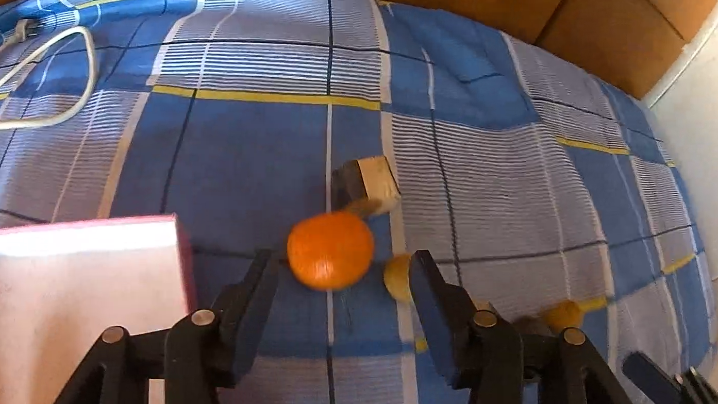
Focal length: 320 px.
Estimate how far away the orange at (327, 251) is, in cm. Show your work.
Physical size ≈ 3.9 cm
Edge pixels: (288, 259), (373, 244)
Size in pixels = sqrt((373 - 288)^2 + (259 - 244)^2) = 86 px
Distance from the camera = focal length * physical size / size in pixels = 320 * 3.9 / 86 = 14.5 cm
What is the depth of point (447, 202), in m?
0.194
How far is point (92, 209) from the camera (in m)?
0.143
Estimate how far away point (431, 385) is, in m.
0.135
